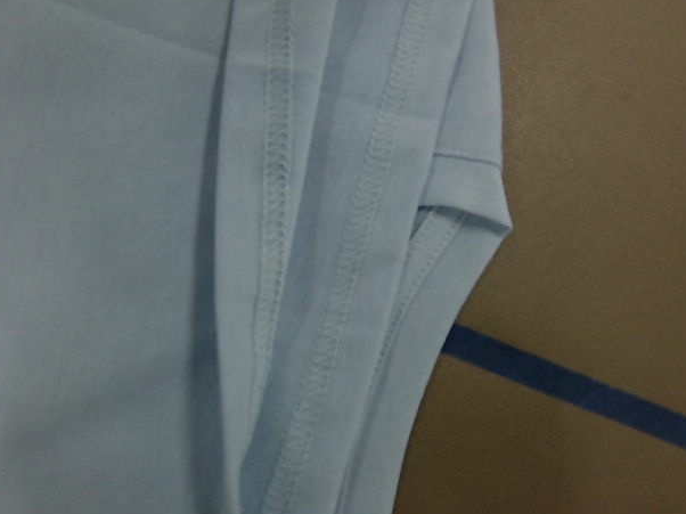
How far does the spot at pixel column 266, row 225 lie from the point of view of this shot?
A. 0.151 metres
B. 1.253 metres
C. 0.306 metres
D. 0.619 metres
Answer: A. 0.151 metres
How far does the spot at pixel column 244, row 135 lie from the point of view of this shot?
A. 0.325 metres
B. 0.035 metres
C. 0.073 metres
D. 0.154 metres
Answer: D. 0.154 metres
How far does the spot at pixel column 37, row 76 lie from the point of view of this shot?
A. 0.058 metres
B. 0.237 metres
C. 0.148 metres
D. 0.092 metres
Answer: C. 0.148 metres
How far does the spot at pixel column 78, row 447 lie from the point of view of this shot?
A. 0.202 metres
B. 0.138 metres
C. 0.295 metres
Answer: B. 0.138 metres
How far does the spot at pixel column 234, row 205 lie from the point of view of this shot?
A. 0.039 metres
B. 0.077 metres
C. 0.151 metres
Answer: C. 0.151 metres
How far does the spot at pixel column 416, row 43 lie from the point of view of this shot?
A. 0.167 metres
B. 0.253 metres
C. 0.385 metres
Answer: A. 0.167 metres
